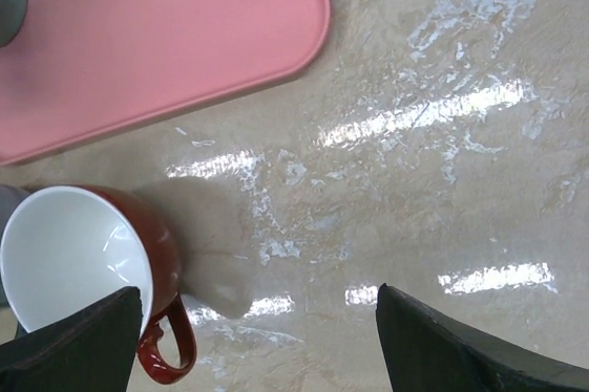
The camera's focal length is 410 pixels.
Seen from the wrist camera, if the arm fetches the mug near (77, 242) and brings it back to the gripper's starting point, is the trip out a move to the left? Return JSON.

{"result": "yes"}

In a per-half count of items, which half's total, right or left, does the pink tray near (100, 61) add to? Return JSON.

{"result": "left"}

